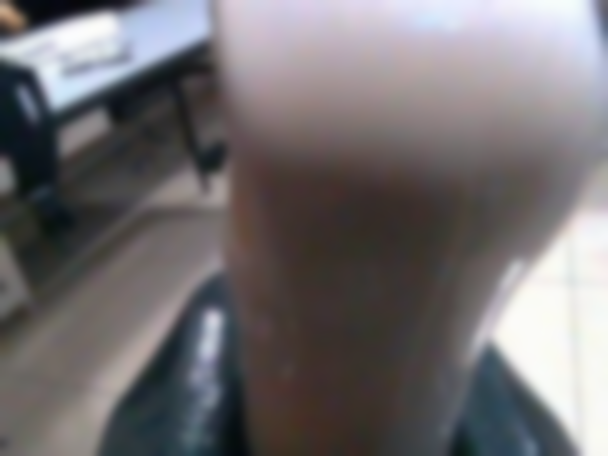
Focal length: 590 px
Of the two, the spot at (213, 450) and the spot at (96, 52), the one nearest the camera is the spot at (213, 450).
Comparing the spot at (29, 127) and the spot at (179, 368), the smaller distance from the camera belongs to the spot at (179, 368).
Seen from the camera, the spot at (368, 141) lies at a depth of 49 mm.
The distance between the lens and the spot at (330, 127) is 49 mm.
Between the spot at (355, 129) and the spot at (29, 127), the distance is 642 mm.
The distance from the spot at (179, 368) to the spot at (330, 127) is 32 mm.
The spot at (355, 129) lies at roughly 49 mm from the camera.
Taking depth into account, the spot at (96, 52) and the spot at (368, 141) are 1118 mm apart.
